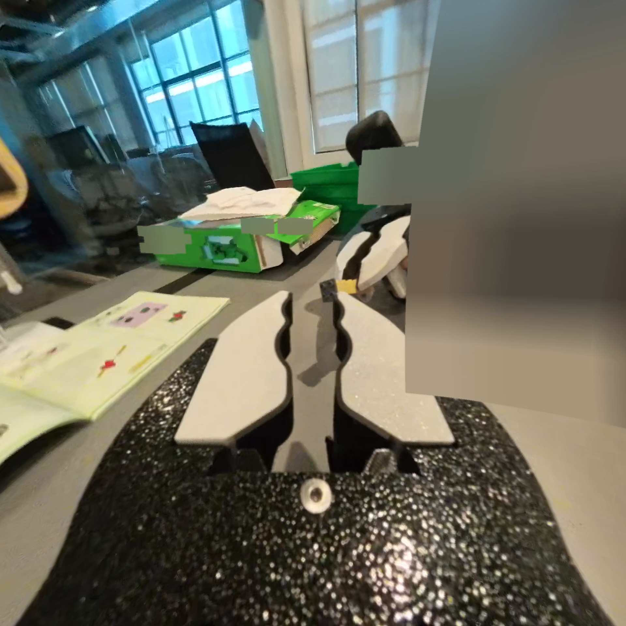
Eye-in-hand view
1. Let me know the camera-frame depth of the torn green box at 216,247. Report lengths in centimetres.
~44.9 centimetres
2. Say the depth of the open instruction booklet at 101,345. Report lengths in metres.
~0.305 metres
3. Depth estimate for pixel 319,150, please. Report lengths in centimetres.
~409.3 centimetres
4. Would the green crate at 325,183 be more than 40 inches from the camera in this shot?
No
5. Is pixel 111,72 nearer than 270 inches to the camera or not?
Yes
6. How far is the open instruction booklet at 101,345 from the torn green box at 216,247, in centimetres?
~22.4 centimetres
